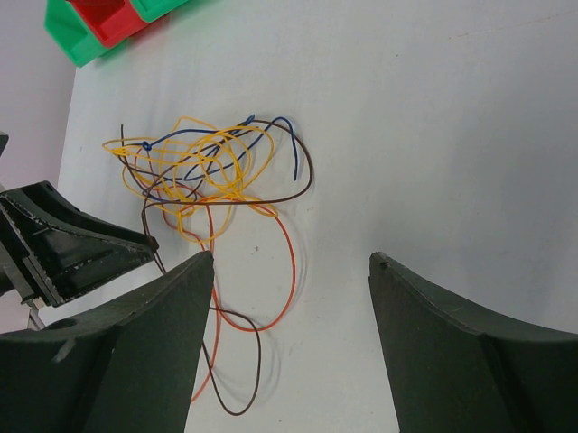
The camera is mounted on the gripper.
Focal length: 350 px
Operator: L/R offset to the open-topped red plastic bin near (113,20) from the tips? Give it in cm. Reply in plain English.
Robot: Close to 22.3 cm left.
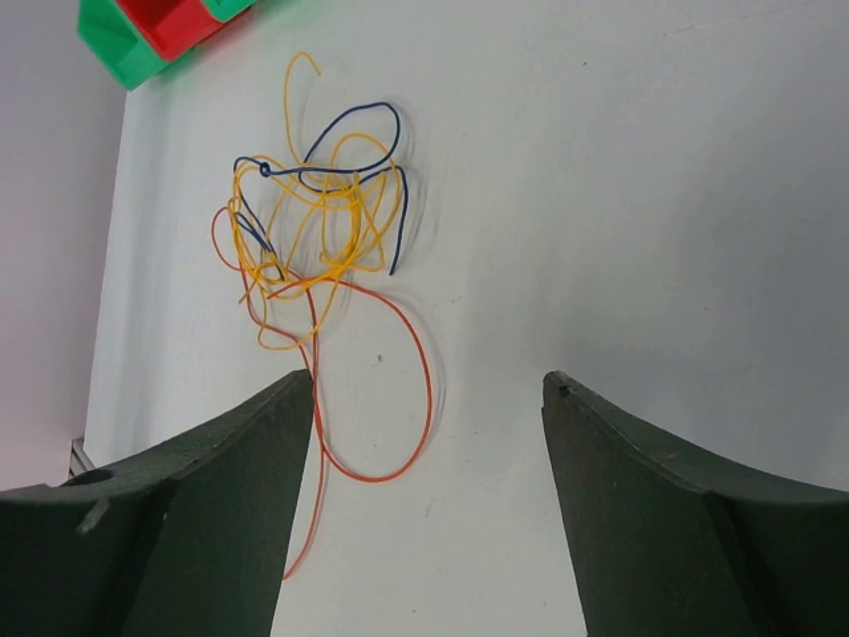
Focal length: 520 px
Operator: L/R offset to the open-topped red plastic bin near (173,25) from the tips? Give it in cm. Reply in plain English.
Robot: Close to 21.8 cm left.
